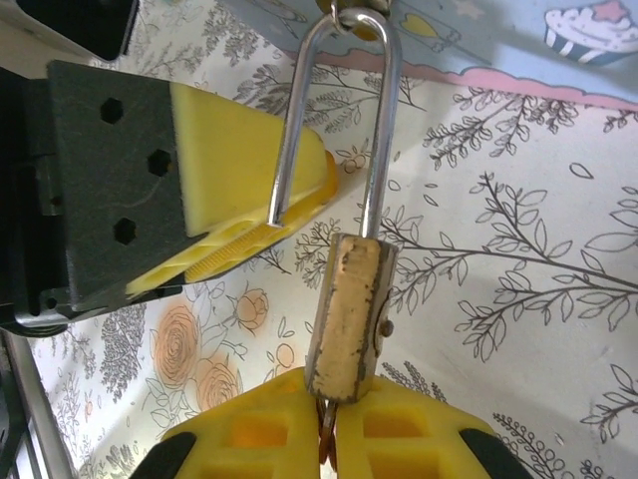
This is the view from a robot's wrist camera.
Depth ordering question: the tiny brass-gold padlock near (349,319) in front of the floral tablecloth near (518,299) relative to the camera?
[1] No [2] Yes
2

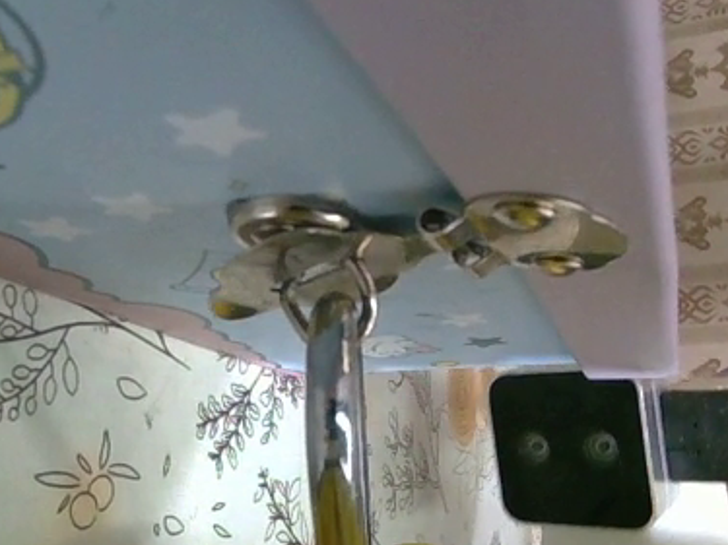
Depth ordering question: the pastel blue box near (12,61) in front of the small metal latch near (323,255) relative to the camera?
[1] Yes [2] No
1

